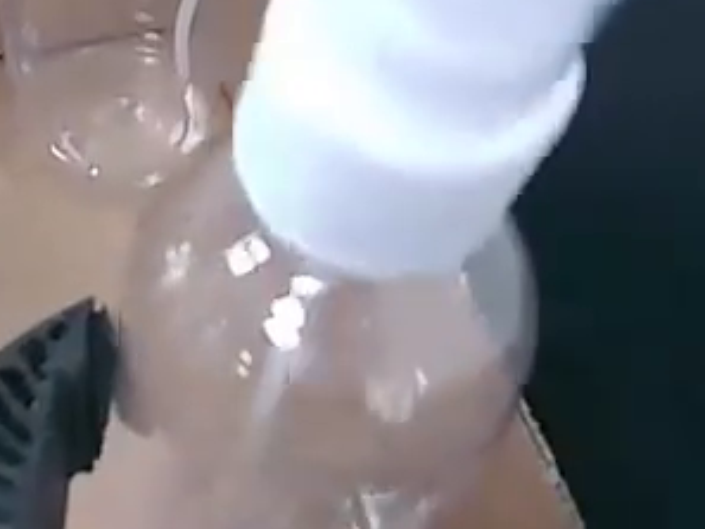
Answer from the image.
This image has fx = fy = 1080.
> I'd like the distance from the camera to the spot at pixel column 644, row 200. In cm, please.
23.6
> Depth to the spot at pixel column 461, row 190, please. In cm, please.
8.7
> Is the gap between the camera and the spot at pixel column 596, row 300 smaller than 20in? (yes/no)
yes
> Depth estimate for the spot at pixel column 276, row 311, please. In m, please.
0.103
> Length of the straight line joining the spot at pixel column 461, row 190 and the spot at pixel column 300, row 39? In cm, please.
1.8
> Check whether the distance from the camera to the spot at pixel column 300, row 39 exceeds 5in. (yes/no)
no
